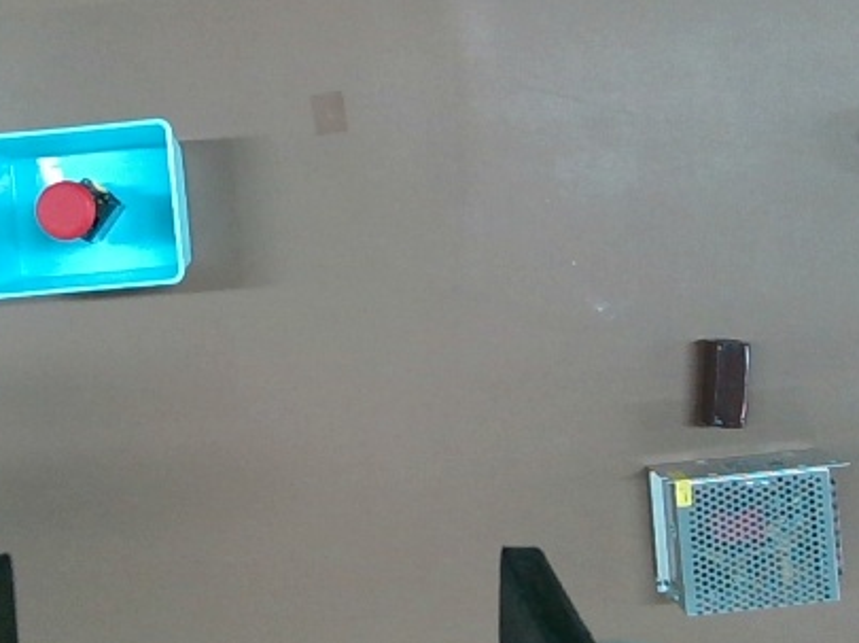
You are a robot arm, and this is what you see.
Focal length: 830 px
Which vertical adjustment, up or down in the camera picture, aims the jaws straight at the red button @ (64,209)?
Up

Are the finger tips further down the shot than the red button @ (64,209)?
Yes

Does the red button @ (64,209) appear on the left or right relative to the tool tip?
Left

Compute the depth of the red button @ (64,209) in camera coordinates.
About 531 mm

